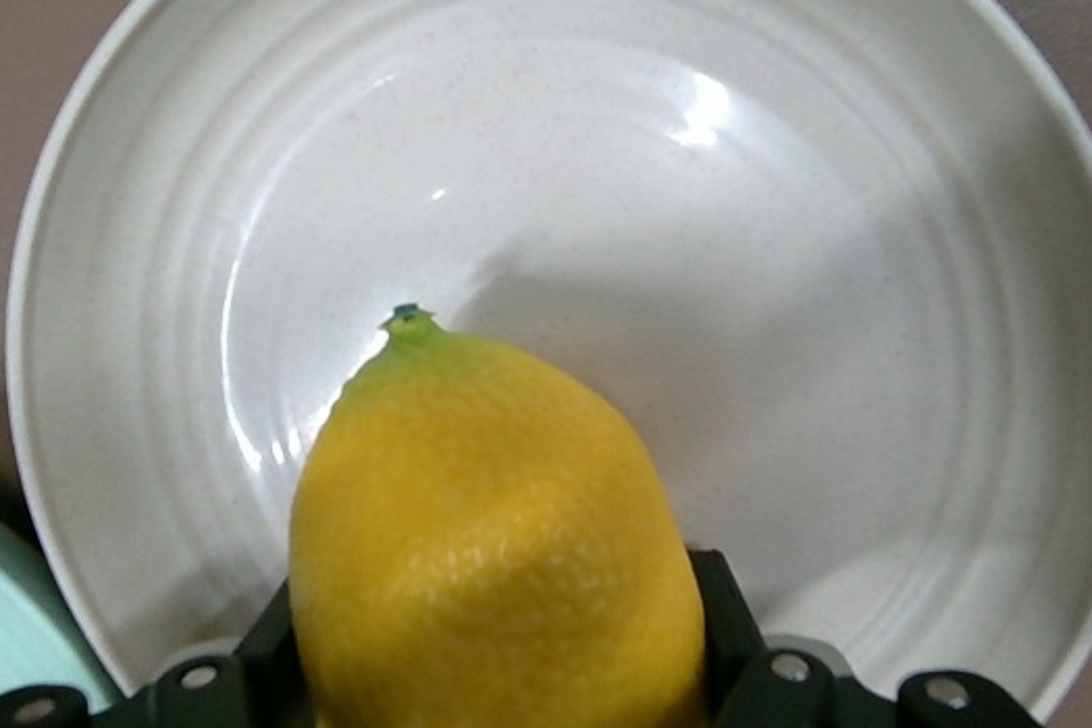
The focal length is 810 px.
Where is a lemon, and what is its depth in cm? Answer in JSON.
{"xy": [496, 604], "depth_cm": 10.2}
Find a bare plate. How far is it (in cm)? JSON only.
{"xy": [612, 92], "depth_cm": 14.2}
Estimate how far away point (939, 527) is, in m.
0.142
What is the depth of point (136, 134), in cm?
14.4
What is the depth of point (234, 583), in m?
0.163
